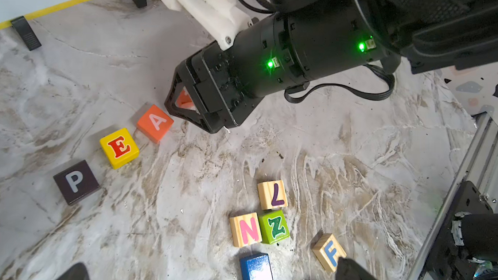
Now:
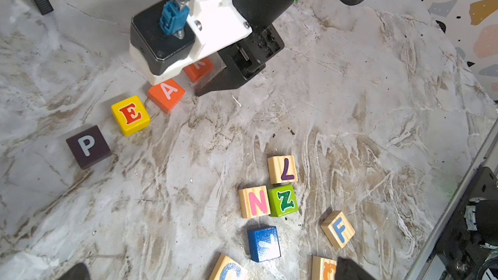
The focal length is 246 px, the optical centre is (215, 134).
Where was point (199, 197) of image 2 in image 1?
[190, 227]
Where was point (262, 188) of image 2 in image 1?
[253, 215]
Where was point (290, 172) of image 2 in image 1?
[279, 197]
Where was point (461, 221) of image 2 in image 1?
[449, 237]
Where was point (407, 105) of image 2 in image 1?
[390, 123]
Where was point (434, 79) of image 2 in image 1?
[414, 97]
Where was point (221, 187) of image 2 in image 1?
[212, 215]
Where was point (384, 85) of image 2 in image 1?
[367, 105]
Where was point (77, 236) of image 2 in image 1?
hidden
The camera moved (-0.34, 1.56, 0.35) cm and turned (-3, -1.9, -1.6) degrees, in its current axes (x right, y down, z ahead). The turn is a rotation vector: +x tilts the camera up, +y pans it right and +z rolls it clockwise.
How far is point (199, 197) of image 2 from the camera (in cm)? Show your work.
In image 1: (190, 227)
Lens distortion: small, but non-square pixels can throw off triangulation
Depth: about 26.8 cm
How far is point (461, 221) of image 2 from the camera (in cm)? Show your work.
In image 1: (449, 237)
Lens distortion: small, but non-square pixels can throw off triangulation
Depth: about 36.9 cm
